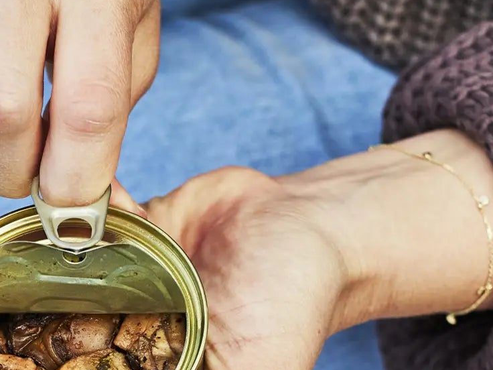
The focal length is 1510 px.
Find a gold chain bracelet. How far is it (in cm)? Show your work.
Location: (485, 220)
Edges: (429, 152), (487, 297)
Size in the image = sqrt((487 - 429)^2 + (297 - 152)^2) = 156 px
True size ≈ 5.2 cm
Depth = focal length * true size / size in the image = 1510 * 5.2 / 156 = 50.3 cm
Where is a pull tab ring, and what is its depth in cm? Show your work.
Location: (72, 215)
Edges: (35, 210), (105, 226)
Size in the image = sqrt((105 - 35)^2 + (226 - 210)^2) = 72 px
True size ≈ 2.0 cm
Depth = focal length * true size / size in the image = 1510 * 2.0 / 72 = 41.9 cm
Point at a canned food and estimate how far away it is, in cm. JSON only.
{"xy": [65, 286], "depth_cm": 43.0}
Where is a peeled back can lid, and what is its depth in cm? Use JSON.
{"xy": [70, 269], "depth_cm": 43.2}
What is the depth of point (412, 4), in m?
0.587
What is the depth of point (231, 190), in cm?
51.0
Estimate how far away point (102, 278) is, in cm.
43.1
